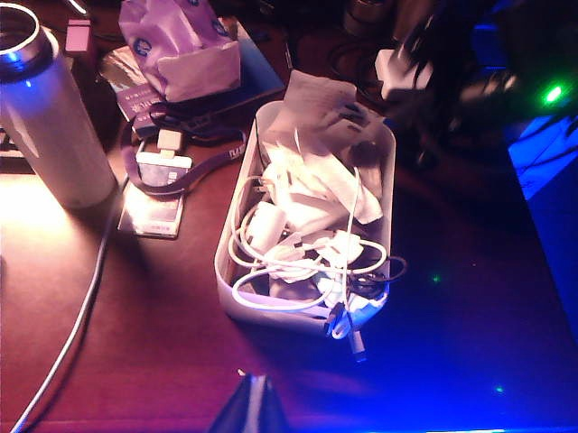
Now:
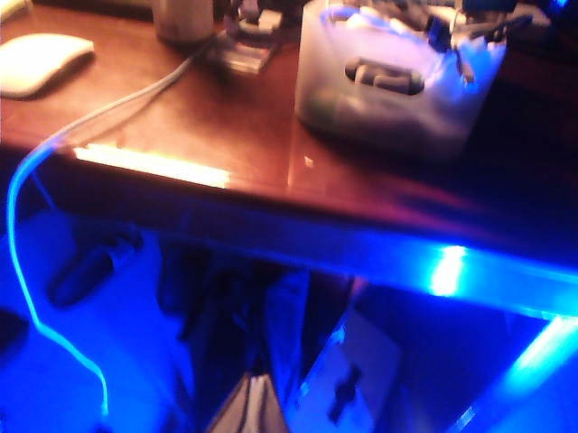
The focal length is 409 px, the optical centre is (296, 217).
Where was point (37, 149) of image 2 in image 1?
out of view
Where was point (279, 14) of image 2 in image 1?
[178, 135]
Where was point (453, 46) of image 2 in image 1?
[345, 312]
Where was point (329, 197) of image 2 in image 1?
hidden
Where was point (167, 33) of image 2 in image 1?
[70, 205]
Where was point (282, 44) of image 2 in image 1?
[189, 184]
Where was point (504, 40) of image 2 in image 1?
[385, 287]
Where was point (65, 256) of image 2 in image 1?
out of view
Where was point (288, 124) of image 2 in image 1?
[216, 324]
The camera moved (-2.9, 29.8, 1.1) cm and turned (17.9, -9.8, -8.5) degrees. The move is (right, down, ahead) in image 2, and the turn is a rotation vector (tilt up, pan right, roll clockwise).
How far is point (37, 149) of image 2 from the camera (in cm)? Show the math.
In image 1: out of view, so can't triangulate
Depth ~ 29.6 cm
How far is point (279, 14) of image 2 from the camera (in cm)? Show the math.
In image 1: (178, 135)
Lens distortion: small
With the camera's turn undone = (178, 135) rotated by (-17.9, 9.8, 8.5) degrees = (256, 254)
Disparity in y = 254 - 14 = 240 px
Pixels from centre = 254 - 217 = 37 px
Depth = (focal length * move down - pixels from centre * move ahead) / disparity = (409 * 29.8 - 37 * 1.1) / 240 = (12188.2 - 40.7) / 240 = 12147.5 / 240 = 50.6 cm
